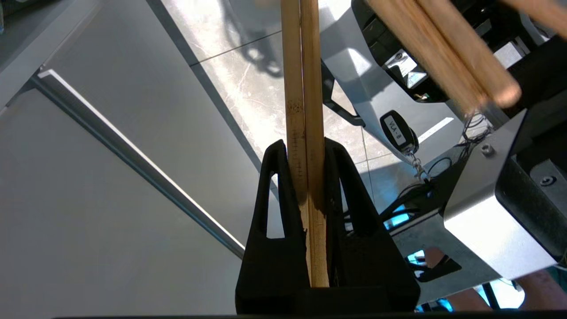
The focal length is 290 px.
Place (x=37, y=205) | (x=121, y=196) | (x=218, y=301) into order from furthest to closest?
1. (x=218, y=301)
2. (x=121, y=196)
3. (x=37, y=205)

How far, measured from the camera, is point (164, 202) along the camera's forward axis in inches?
17.45

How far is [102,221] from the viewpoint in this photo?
324 millimetres

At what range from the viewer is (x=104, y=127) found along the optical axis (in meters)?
0.368

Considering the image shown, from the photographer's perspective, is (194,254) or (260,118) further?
(260,118)

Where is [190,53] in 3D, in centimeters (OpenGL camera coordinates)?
(-25.7, 30.2, -78.8)

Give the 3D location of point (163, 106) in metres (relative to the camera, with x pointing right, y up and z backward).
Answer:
(-0.223, 0.105, -0.531)

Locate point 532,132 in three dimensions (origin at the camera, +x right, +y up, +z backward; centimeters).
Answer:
(21.8, 2.7, -25.1)

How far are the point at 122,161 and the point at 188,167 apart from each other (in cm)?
17.1

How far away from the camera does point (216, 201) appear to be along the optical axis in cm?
62.4

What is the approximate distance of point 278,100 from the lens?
0.932m

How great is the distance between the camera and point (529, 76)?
0.303 meters

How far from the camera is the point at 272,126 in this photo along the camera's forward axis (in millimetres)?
1015

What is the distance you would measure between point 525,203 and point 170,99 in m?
0.563

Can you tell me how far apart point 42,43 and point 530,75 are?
0.538m

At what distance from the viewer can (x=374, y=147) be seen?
1.183 metres

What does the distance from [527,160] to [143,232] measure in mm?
429

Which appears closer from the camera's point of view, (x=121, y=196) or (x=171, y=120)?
(x=121, y=196)

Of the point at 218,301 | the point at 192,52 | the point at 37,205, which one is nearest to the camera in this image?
the point at 37,205

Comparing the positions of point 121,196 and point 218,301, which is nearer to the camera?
point 121,196

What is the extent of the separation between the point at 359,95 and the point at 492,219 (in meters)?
0.396

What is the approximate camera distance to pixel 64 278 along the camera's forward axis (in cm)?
26.7

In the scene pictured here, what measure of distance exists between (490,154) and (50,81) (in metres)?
0.465
